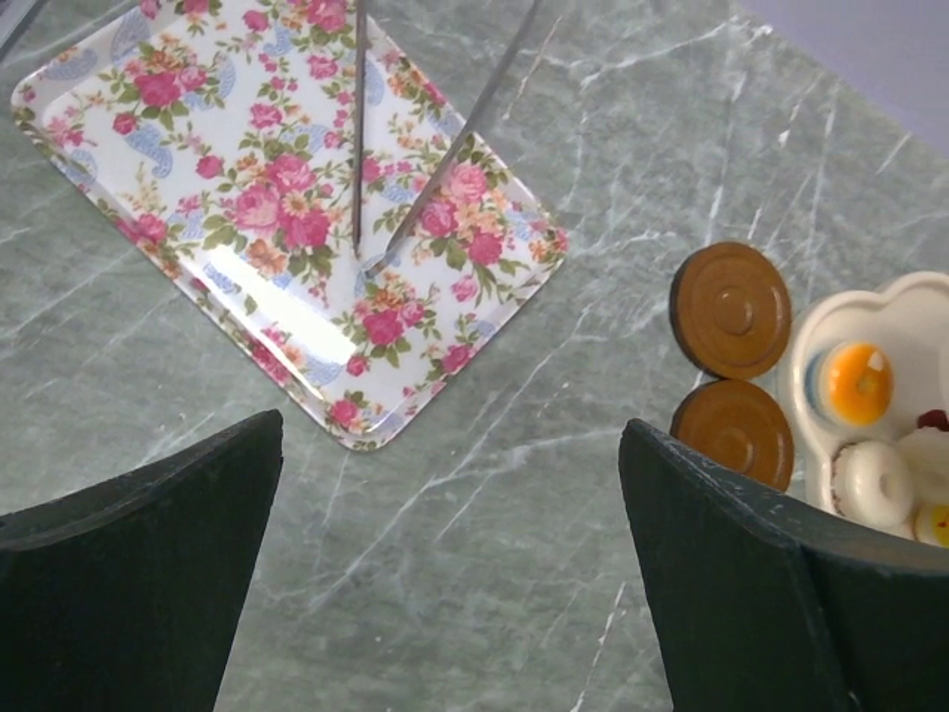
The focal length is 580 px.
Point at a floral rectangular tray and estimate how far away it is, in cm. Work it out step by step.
Pixel: (196, 117)
Endpoints: (179, 287), (407, 59)
Size in pixels = √((407 − 179)² + (287 − 59)²) = 322 px
Actual size ≈ 21.6 cm
Distance from the camera = focal length × actual size ÷ size in pixels = 580 × 21.6 ÷ 322 = 38.9 cm
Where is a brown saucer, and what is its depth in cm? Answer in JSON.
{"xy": [730, 422], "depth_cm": 44.6}
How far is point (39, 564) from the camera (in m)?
0.07
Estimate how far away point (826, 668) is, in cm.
6.4
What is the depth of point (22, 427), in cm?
32.4
